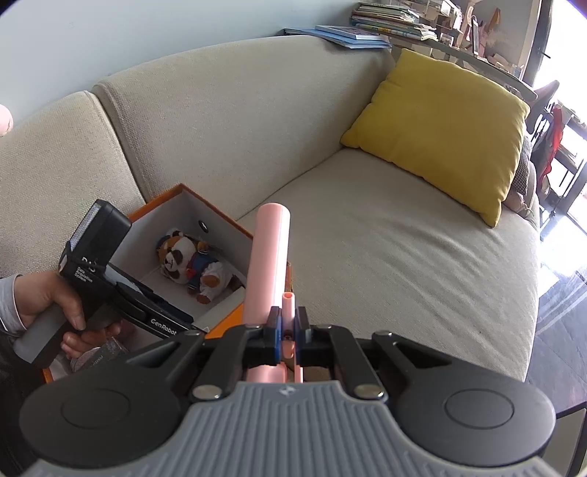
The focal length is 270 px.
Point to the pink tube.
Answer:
(270, 264)

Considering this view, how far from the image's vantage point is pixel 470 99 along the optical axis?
20.06 inches

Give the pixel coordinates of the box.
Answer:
[227, 313]

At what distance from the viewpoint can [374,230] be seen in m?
0.448

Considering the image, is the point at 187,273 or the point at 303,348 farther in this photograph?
the point at 187,273

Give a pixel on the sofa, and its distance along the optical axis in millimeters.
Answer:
[404, 238], 439 millimeters

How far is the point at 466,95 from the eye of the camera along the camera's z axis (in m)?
0.517

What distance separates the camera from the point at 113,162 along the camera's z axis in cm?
31.8

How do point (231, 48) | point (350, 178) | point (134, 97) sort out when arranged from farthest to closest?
point (350, 178), point (231, 48), point (134, 97)

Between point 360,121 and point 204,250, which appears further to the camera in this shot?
point 360,121

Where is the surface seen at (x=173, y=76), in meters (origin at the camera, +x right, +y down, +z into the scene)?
(-0.184, -0.270, 0.347)

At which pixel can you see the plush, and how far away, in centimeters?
[194, 264], 34.9 centimeters

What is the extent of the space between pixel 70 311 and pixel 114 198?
0.636ft

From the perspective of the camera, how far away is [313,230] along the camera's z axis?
1.477 ft

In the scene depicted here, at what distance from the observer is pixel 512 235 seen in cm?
48.7

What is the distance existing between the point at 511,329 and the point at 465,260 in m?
0.161

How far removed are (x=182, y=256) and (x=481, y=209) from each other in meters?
0.595

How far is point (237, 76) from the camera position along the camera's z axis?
1.413 feet

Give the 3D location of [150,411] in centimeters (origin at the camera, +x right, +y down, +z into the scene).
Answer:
(-2.9, 3.5, 4.4)

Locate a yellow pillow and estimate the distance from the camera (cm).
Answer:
(440, 131), 54.1 cm

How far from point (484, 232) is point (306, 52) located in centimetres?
56.3

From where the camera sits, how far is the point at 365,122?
64.0 centimetres
